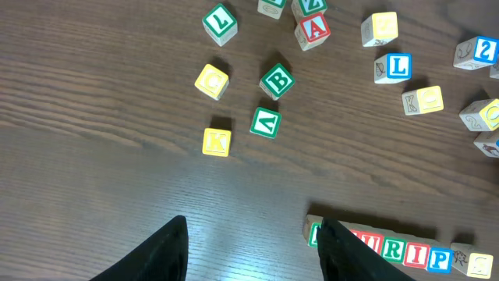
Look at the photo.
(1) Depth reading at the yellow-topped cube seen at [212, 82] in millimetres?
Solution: 292mm
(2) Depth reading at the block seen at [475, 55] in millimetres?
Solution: 303mm
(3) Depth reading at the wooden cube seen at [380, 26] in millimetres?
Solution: 297mm
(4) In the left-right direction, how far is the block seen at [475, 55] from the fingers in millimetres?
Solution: Right by 272mm
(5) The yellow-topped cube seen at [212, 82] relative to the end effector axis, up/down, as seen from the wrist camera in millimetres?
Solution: Up by 4mm
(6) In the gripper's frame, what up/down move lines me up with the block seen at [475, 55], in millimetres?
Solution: Up by 31mm
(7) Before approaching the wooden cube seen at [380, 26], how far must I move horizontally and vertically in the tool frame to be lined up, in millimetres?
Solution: Right by 153mm, up by 63mm
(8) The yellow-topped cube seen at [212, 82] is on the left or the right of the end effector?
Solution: Left
